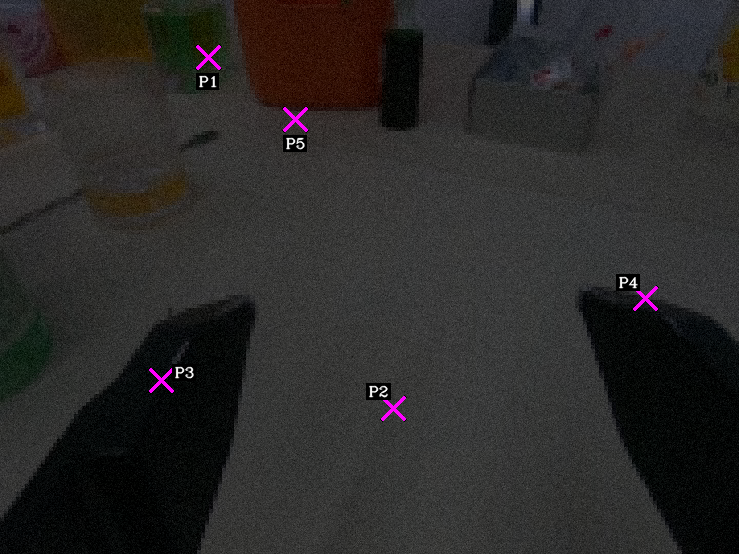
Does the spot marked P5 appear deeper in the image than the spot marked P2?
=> yes
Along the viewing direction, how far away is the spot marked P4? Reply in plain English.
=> Approximately 88 millimetres.
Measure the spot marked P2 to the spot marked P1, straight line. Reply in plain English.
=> I'd say 495 millimetres.
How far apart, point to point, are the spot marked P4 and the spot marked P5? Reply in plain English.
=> Around 442 millimetres, point to point.
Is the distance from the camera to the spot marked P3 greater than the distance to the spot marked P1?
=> no
